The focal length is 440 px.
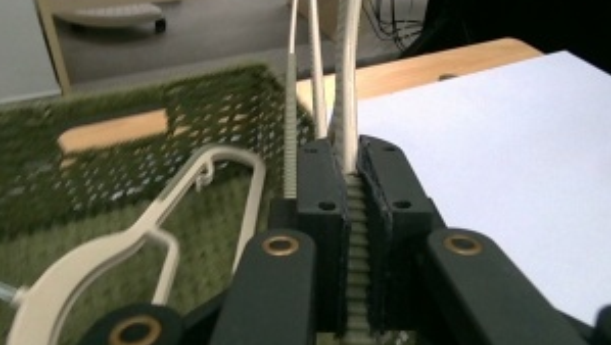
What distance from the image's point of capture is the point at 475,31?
1645 mm

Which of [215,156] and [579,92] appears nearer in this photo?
[215,156]

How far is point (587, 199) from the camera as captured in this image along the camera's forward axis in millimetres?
481

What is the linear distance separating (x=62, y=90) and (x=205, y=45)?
2.107ft

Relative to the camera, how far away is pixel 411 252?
82 millimetres

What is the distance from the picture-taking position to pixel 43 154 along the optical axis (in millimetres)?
322

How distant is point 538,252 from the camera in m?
0.414

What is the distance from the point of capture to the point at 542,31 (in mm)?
1361

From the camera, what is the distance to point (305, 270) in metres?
0.068

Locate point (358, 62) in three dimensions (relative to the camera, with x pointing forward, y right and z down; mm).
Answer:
(1911, 231, -483)

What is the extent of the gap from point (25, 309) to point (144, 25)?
189.2cm

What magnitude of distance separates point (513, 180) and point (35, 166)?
1.508ft

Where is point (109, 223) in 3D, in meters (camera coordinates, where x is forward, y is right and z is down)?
(0.370, -0.164, 0.043)

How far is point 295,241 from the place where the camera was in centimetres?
7.5

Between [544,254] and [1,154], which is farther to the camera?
[544,254]

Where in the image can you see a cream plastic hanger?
[348,27]

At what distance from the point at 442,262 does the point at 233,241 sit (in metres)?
0.316

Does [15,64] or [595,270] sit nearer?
[595,270]
